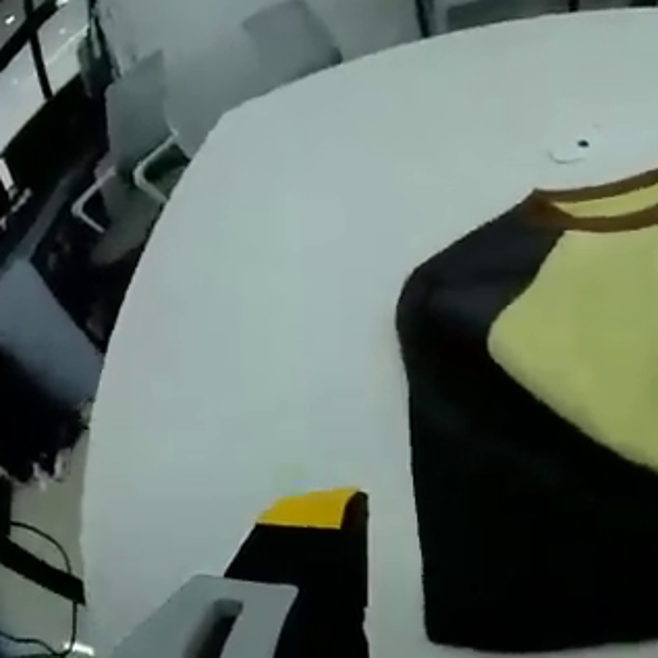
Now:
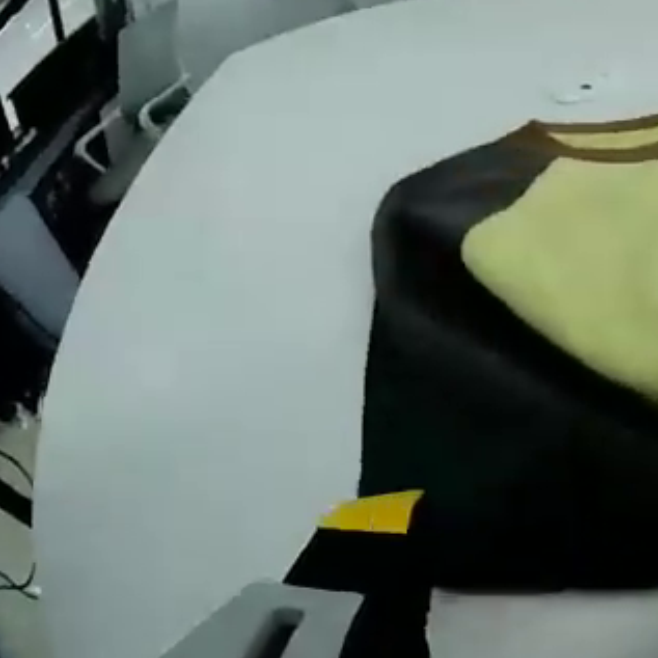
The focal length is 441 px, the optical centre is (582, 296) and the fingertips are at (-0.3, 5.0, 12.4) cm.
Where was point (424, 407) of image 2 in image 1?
[469, 500]
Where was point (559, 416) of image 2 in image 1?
[593, 496]
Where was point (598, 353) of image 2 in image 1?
[624, 438]
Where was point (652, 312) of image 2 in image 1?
out of view
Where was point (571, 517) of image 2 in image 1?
[609, 583]
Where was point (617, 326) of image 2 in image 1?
[638, 406]
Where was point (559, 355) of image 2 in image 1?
[589, 444]
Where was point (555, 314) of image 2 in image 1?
[581, 401]
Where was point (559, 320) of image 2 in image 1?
[585, 407]
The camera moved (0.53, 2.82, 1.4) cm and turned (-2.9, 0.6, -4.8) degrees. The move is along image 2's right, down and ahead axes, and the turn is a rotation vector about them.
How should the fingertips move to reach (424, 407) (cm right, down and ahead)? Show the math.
In image 1: (469, 500)
Lens distortion: too large to triangulate
Depth ≈ 15.4 cm
Right of the camera ≈ -5.9 cm
Down from the camera ≈ 4.2 cm
Offset = (right, down, depth) − fingertips = (-5.9, 4.2, 15.4) − (-0.3, 5.0, 12.4) = (-5.6, -0.8, 3.0) cm
Between the fingers? no
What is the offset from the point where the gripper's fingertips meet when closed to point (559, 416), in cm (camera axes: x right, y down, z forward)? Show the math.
In image 1: (593, 496)
Lens distortion: too large to triangulate
Depth ≈ 15.1 cm
Right of the camera = (x − centre x) × depth / focal length = (559 − 582) × 15.1 / 441 = -0.8 cm
Down from the camera = (y − centre y) × depth / focal length = (416 − 296) × 15.1 / 441 = 4.1 cm
Offset = (right, down, depth) − fingertips = (-0.8, 4.1, 15.1) − (-0.3, 5.0, 12.4) = (-0.5, -0.9, 2.7) cm
Between the fingers? no
